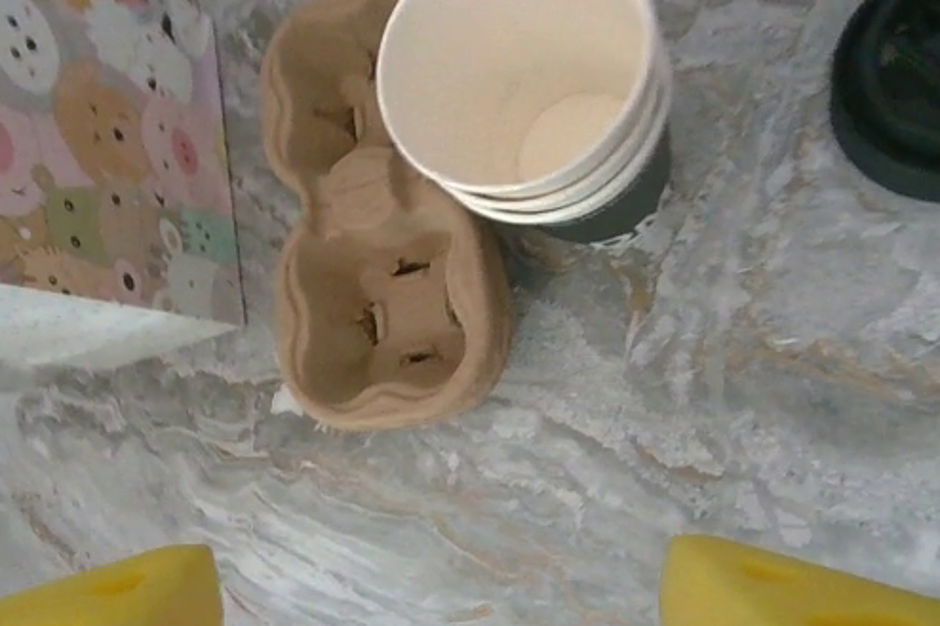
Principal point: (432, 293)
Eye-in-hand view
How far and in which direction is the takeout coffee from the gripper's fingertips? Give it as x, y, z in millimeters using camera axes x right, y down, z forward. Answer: 30, -126, 178
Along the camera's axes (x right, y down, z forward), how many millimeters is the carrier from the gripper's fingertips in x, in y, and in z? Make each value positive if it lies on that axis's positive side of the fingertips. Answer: -26, -35, 278
